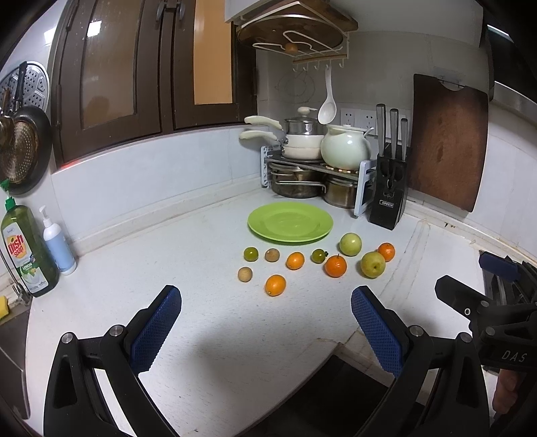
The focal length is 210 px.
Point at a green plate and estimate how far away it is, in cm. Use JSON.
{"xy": [286, 222], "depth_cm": 55.5}
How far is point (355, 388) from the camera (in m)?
0.195
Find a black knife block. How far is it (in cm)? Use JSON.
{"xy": [388, 202], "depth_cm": 49.4}
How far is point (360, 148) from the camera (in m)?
0.505
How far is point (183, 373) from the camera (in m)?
0.205
